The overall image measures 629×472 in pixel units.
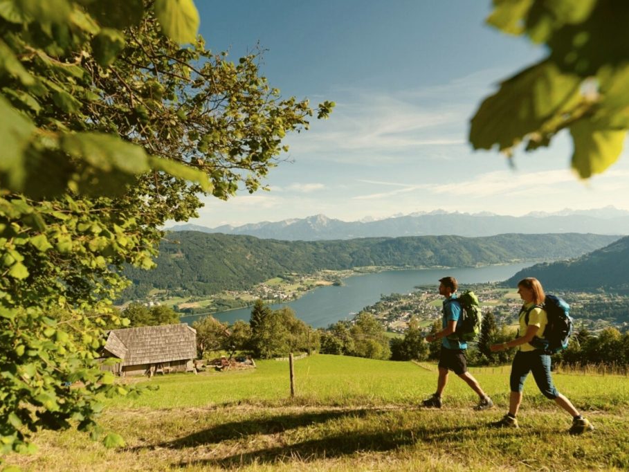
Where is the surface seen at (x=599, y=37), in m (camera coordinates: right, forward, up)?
(0.44, 0.52, 0.31)

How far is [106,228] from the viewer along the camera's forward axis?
4.01 metres

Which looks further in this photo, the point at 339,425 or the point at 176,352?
the point at 176,352

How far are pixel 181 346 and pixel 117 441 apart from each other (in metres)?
66.5

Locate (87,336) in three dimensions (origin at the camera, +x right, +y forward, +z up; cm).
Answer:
(-283, 439, -125)

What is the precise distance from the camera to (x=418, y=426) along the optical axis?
582 centimetres

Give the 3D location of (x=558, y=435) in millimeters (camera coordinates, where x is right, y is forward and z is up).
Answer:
(3612, 4945, -2956)

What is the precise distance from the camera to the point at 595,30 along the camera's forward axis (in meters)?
0.52

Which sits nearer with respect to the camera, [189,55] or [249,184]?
[189,55]

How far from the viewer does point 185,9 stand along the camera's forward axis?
53.3 inches

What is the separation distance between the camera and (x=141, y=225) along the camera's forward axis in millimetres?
6876

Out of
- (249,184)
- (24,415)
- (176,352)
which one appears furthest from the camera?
(176,352)

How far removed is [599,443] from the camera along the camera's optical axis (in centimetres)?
467

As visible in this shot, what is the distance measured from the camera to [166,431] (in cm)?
695

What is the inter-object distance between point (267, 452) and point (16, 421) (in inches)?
151

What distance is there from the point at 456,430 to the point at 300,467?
2639mm

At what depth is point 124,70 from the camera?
5077 mm

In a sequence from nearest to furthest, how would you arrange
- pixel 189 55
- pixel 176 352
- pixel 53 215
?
pixel 53 215, pixel 189 55, pixel 176 352

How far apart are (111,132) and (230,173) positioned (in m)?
2.57

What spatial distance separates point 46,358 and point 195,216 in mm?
5306

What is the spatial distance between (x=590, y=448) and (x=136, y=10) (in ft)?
21.9

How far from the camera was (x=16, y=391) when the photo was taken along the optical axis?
122 inches

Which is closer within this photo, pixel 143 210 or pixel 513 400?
pixel 513 400
